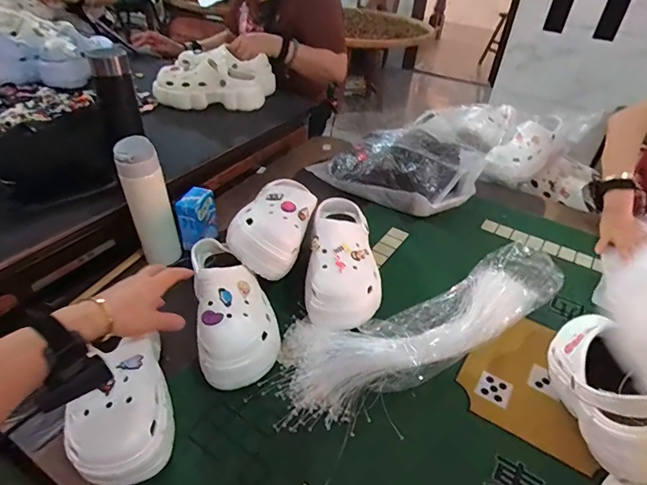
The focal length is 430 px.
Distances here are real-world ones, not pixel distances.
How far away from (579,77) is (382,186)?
2.042 metres

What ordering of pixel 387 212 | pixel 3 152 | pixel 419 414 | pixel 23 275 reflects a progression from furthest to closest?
pixel 387 212, pixel 3 152, pixel 23 275, pixel 419 414

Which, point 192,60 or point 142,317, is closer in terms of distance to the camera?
point 142,317

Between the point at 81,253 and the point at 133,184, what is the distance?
0.156m

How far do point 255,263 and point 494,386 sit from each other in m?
0.387

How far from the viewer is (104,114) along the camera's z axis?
2.512 feet

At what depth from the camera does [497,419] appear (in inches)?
22.26

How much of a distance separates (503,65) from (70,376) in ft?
8.783

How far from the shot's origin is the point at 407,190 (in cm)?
88.6

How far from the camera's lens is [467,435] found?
0.540 metres

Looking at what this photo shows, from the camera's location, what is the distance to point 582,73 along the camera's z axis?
230.4 cm

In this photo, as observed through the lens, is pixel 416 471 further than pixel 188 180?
No

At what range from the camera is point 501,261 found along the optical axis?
0.765 metres

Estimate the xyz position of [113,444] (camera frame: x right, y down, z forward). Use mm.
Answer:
(-219, 211, 444)

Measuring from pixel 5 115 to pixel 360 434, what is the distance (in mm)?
970

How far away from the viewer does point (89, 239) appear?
0.714 meters

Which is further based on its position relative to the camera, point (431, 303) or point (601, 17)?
point (601, 17)

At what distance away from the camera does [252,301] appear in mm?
605

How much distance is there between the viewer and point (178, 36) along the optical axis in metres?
2.246

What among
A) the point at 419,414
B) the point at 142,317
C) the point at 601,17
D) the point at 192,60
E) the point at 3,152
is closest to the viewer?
the point at 142,317

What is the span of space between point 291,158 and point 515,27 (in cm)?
186.6

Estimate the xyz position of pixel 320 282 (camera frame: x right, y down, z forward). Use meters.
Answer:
(-0.005, 0.060, 0.639)

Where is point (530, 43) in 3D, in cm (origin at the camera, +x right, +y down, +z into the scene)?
(113.2, -108.6, 232.7)
